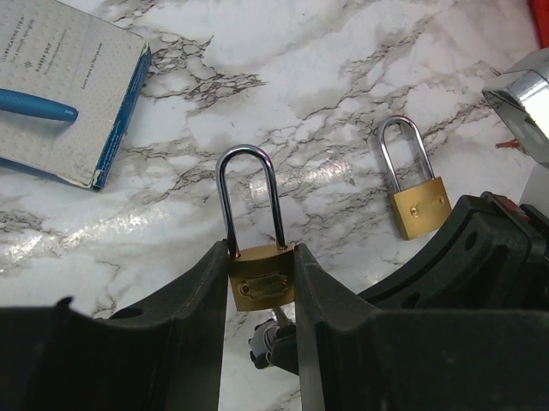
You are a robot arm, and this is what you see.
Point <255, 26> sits 29 cm from the camera.
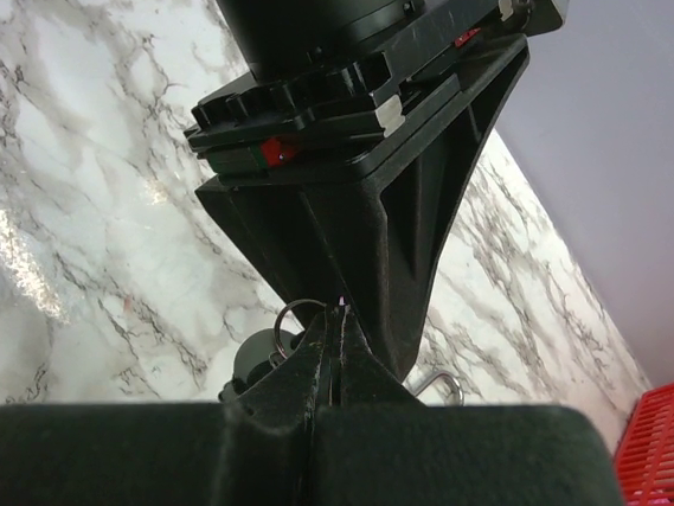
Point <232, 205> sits 14 cm from the camera.
